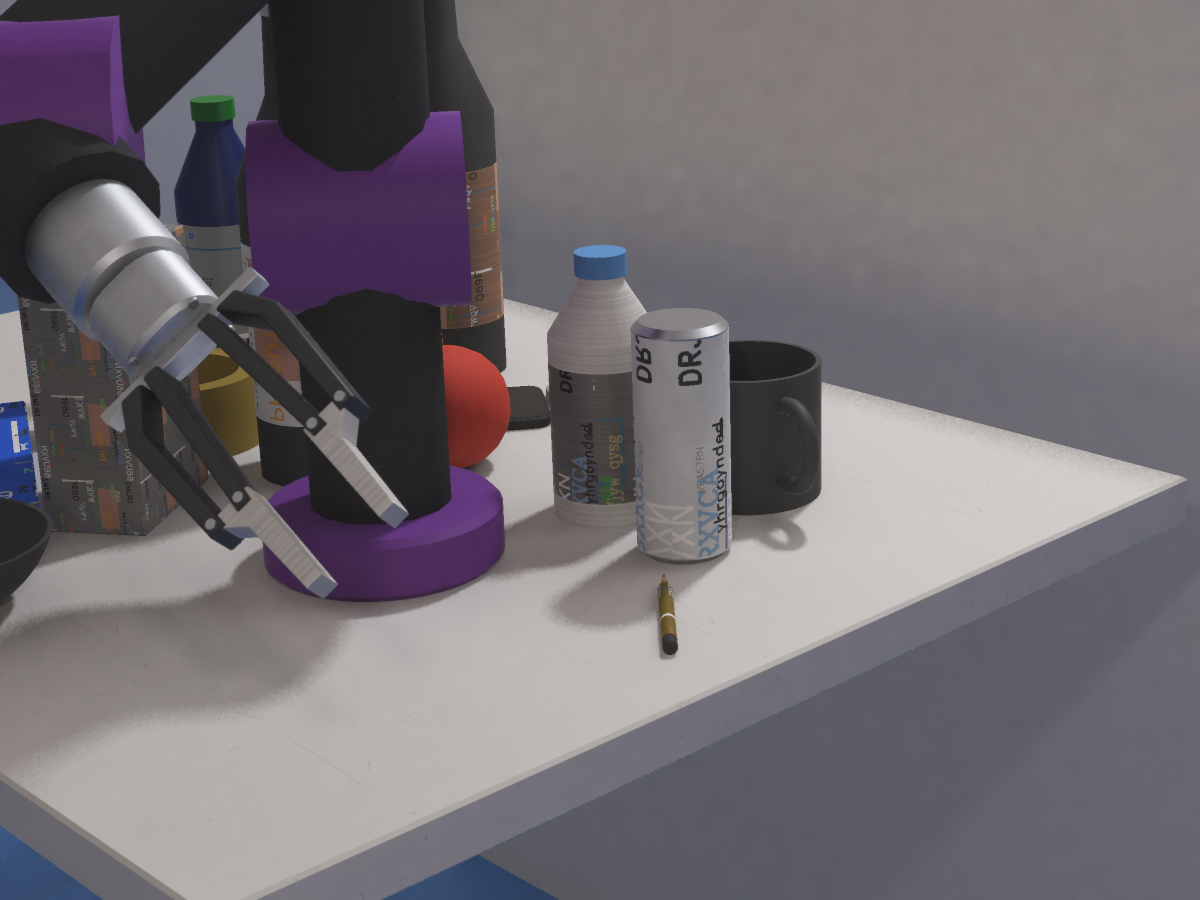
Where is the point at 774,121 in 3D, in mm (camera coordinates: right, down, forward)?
(135, -254, 1641)

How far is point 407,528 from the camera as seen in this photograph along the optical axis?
114.0 cm

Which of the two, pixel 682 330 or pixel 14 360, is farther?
pixel 14 360

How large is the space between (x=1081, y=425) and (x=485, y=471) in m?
0.444

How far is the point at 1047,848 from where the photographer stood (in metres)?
1.617

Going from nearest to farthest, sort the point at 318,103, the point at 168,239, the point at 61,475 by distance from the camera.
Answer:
the point at 168,239 → the point at 318,103 → the point at 61,475

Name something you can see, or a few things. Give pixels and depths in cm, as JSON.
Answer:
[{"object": "bottle", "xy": [594, 394], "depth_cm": 120.0}, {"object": "pen", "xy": [667, 617], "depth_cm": 108.4}]

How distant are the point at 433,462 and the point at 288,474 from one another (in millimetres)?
185

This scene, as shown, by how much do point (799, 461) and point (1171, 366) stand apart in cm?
33.3

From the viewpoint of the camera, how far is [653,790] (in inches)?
77.20

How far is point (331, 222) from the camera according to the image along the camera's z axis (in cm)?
108.1

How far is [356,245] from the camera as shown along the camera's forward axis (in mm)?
1086

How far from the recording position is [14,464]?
1291 millimetres

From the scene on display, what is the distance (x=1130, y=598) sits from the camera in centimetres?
150.0

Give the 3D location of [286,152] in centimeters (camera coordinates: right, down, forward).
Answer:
(-16.0, -15.2, 108.6)

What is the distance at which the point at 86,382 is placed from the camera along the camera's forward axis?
1.214 m

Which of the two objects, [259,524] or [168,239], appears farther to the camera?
[168,239]

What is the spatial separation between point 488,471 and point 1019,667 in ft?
1.609
